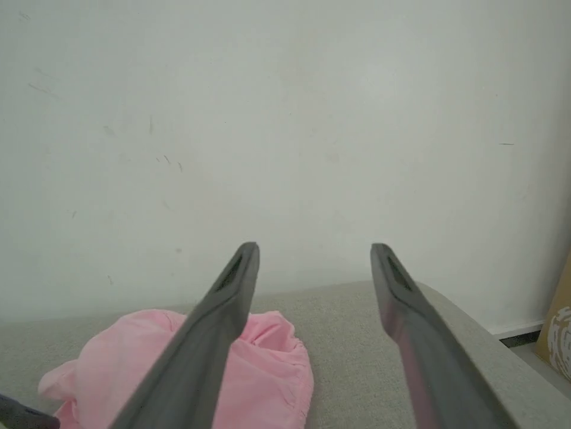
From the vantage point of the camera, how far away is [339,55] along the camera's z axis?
467mm

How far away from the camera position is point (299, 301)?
440 mm

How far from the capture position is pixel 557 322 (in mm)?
676

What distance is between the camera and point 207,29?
43.3cm

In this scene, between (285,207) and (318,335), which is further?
(285,207)

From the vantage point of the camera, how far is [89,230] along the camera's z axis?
1.676 feet

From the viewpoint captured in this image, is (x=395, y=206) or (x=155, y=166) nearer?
(x=155, y=166)

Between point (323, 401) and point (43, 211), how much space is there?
50.1 centimetres

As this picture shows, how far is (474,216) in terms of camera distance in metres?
0.610

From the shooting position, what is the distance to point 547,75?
0.524 meters

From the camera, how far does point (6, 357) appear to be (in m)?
0.357

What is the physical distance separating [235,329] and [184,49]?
1.519ft

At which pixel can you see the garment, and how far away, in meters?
(278, 369), 0.249 meters

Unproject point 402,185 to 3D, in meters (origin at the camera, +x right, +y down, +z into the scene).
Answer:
(0.229, -0.057, 0.558)

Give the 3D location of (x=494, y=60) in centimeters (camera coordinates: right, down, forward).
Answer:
(38.7, -28.7, 50.1)

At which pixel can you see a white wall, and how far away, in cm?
[294,118], 48.9 cm

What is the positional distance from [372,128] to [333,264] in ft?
0.892

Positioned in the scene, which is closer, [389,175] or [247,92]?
[247,92]

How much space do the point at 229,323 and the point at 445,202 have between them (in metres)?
0.615
